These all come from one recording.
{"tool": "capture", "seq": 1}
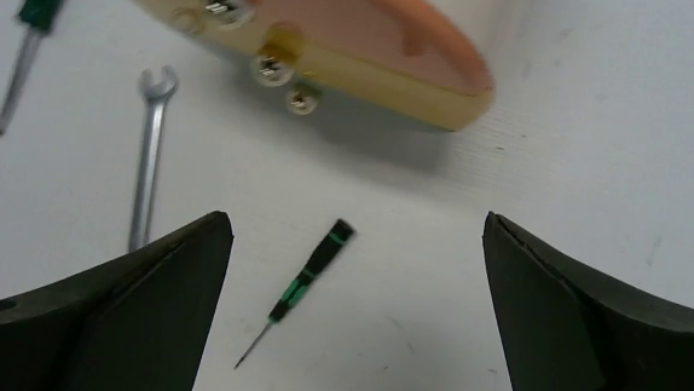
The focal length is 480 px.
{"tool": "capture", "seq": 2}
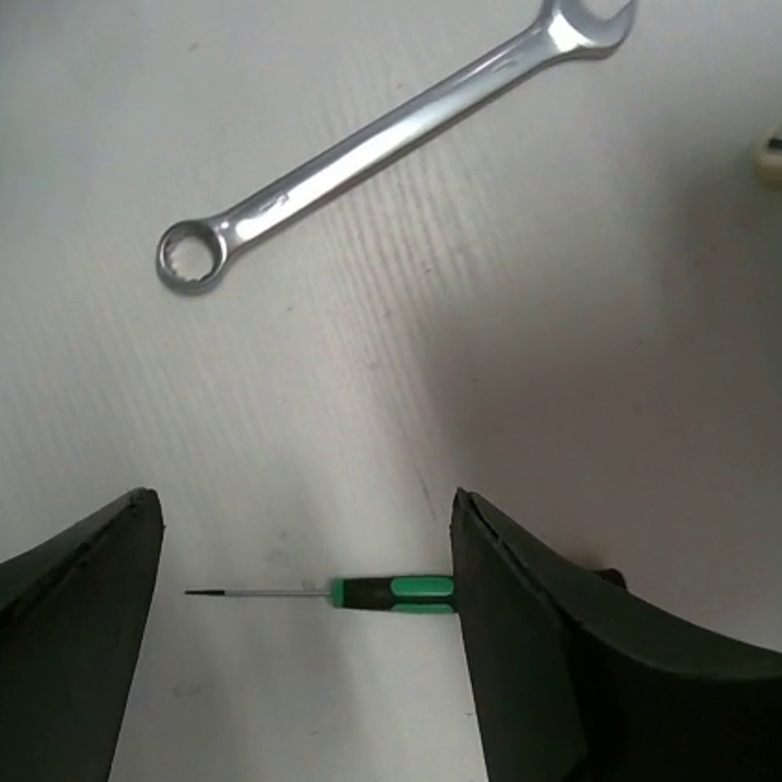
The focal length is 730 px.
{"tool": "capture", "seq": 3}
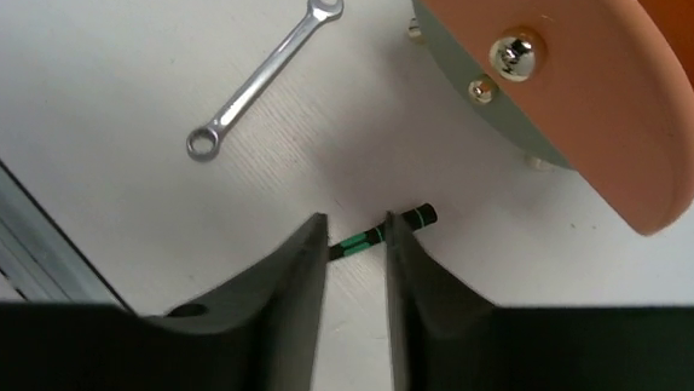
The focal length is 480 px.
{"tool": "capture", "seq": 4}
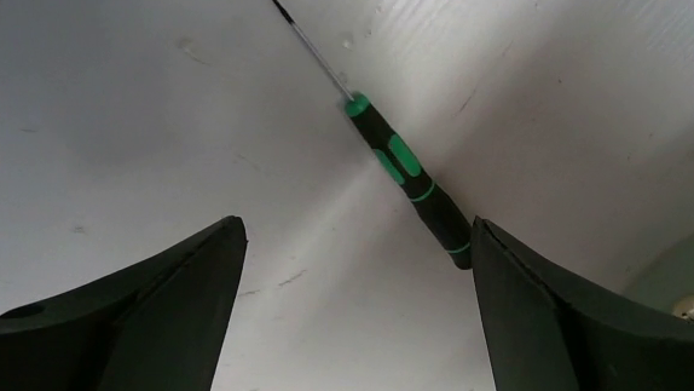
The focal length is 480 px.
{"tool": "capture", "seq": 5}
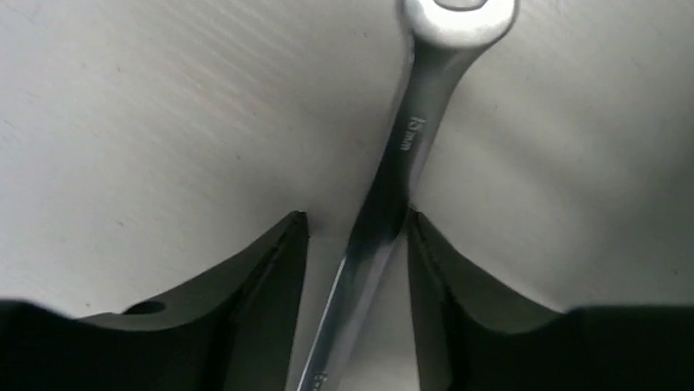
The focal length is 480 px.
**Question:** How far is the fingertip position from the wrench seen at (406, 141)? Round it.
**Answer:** 3cm

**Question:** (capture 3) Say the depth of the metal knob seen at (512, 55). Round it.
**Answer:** 19cm

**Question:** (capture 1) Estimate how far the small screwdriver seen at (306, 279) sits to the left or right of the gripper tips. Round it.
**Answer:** 5cm left

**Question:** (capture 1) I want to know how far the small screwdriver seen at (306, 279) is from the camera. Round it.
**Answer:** 38cm

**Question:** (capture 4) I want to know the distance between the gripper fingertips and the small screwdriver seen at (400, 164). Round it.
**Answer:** 5cm

